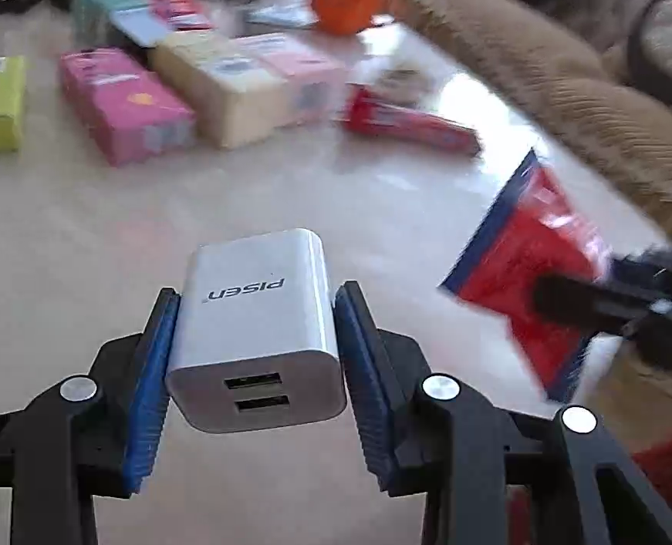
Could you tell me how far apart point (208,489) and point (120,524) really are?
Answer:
3.7 centimetres.
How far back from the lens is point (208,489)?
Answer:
16.5 centimetres.
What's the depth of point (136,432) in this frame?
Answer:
7.5 centimetres.
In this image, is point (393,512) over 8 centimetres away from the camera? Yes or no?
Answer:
Yes.
